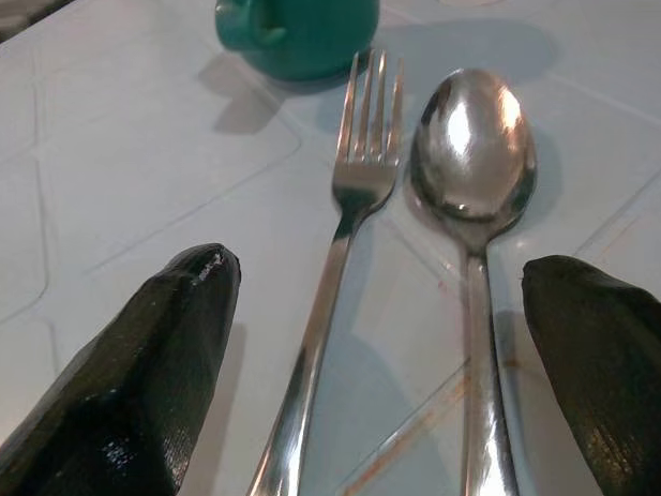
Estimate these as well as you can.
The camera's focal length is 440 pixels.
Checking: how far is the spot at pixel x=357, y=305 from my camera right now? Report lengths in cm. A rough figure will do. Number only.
12
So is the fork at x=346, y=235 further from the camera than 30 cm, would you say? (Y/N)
N
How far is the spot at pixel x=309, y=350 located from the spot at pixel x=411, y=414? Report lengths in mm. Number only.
30
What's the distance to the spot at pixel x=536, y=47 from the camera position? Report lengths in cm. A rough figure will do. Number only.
21
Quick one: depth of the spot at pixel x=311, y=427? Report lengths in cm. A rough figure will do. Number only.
10
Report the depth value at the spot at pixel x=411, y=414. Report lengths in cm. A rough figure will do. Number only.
10
